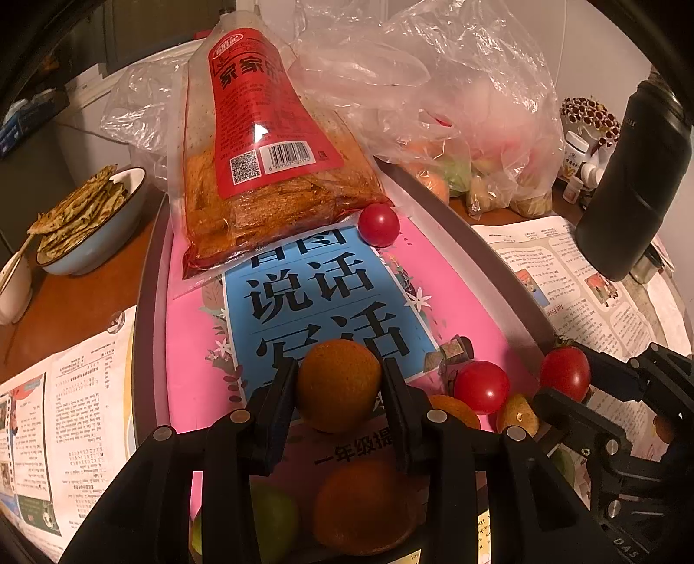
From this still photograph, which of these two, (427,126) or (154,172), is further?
(154,172)

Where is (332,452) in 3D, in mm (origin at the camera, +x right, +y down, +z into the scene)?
(-5, 76, 115)

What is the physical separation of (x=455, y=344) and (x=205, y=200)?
7.90 inches

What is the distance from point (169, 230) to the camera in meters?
0.203

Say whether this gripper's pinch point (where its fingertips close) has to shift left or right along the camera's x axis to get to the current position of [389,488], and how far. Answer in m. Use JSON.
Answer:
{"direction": "right", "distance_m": 0.017}

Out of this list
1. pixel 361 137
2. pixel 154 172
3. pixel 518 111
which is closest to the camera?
pixel 518 111

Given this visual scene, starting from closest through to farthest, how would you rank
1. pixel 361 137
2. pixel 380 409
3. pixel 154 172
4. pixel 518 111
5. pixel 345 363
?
pixel 345 363 < pixel 380 409 < pixel 518 111 < pixel 361 137 < pixel 154 172

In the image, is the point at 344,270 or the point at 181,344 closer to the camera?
the point at 181,344

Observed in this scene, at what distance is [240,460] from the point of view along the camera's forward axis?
0.062 m

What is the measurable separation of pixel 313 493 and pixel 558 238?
1.165ft

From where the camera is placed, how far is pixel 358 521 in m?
0.067

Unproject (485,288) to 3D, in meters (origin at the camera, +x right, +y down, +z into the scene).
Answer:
(0.101, -0.006, 0.171)

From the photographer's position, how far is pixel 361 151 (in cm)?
21.8

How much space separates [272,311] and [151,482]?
5.05 inches

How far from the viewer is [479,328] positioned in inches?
6.25

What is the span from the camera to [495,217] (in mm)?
257

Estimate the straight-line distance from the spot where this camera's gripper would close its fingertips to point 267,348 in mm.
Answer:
47

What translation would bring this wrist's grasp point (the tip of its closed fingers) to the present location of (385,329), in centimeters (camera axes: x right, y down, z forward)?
(2.6, -1.5, 2.8)

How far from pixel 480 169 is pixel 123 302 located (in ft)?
1.240

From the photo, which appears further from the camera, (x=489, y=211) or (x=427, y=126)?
(x=489, y=211)

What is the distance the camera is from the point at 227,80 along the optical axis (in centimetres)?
14.8

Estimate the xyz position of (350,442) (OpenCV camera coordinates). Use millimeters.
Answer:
(4, 72, 118)

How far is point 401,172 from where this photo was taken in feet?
0.746

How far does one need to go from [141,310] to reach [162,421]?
6.8cm

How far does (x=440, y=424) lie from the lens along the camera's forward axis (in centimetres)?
7.3

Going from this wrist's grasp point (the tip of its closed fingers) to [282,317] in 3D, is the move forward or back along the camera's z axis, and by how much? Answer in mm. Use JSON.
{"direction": "forward", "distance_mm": 31}

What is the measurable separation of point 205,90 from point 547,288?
1.162 feet
